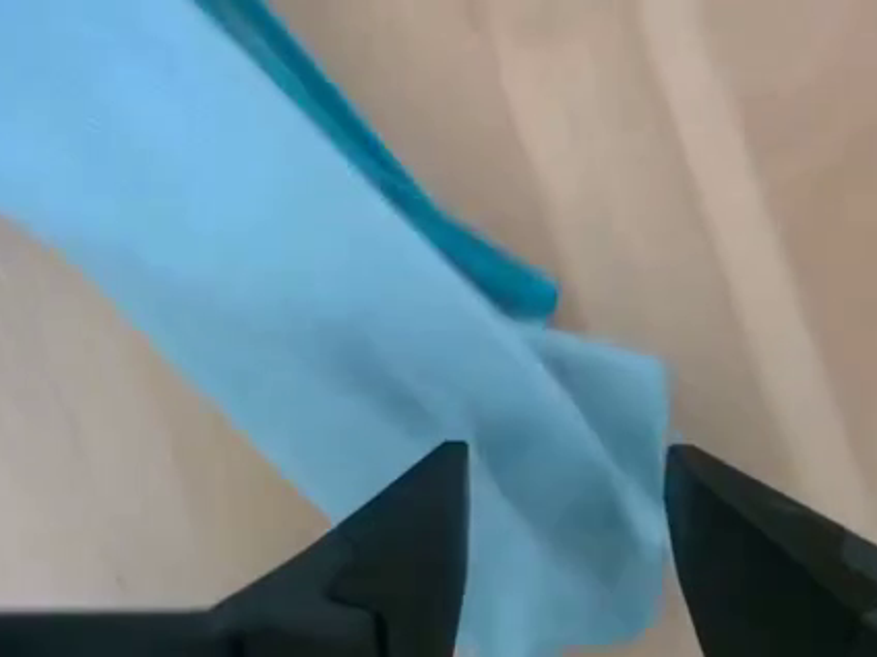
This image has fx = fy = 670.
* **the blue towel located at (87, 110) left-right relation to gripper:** left
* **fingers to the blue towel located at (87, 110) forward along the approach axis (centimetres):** 4.2
